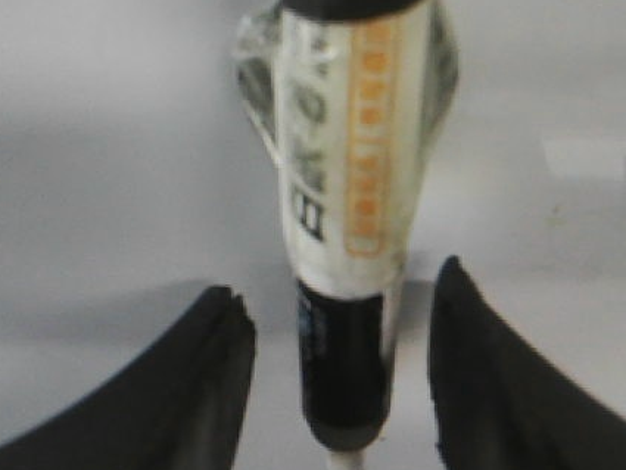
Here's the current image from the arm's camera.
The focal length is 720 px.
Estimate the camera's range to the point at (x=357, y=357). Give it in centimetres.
Roughly 12.1 centimetres from the viewpoint.

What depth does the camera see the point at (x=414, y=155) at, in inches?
The camera is 4.0 inches from the point at (x=414, y=155).

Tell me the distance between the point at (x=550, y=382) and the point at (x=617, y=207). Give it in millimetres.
I get 57 millimetres.

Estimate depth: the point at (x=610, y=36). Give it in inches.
Roughly 4.7 inches from the viewpoint.

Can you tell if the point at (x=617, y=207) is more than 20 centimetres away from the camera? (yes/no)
no

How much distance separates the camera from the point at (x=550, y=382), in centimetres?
Around 9.5 centimetres.

